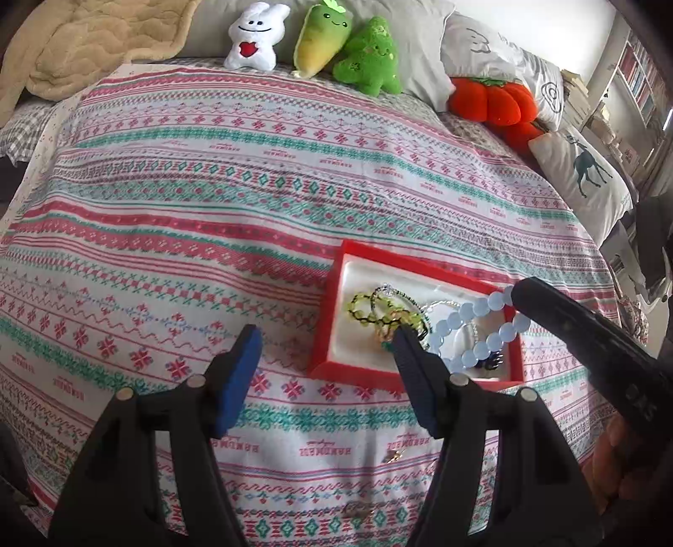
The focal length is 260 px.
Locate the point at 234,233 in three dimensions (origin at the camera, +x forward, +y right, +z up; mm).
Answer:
(216, -79, 28)

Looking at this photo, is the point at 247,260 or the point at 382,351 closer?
the point at 382,351

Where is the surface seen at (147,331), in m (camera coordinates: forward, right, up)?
(0.146, -0.125, -0.047)

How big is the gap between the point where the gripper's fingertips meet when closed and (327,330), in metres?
0.03

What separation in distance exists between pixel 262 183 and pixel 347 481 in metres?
0.28

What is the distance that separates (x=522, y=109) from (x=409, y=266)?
77.1 centimetres

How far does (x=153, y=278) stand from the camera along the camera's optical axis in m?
0.17

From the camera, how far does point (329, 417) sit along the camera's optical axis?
0.540 ft

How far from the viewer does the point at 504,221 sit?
35.7cm

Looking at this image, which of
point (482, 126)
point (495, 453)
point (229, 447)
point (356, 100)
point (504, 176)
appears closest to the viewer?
point (229, 447)

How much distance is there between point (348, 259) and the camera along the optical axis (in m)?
0.20

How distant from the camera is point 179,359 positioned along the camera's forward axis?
0.480 feet

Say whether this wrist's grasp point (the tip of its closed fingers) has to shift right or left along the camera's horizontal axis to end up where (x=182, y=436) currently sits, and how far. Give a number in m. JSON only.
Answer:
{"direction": "left", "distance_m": 0.036}

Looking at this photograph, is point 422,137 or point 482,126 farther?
point 482,126

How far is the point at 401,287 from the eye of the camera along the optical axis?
197mm

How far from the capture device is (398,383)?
161mm

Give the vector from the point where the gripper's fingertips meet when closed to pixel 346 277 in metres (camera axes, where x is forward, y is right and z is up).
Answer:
(0.056, 0.015, 0.026)

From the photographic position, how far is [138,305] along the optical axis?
0.15 metres

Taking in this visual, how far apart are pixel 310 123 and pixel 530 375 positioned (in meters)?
0.43

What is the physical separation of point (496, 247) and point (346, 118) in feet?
0.94

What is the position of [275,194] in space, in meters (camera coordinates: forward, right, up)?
(0.245, -0.049, 0.070)

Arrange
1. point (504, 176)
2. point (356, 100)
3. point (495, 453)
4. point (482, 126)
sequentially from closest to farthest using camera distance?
1. point (495, 453)
2. point (356, 100)
3. point (504, 176)
4. point (482, 126)

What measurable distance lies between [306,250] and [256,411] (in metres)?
0.14

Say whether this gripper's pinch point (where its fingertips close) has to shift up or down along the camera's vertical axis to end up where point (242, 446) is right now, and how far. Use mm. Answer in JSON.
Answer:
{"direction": "down", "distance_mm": 84}

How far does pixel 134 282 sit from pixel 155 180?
0.12 metres

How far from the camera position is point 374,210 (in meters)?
0.26

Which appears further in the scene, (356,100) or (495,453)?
(356,100)
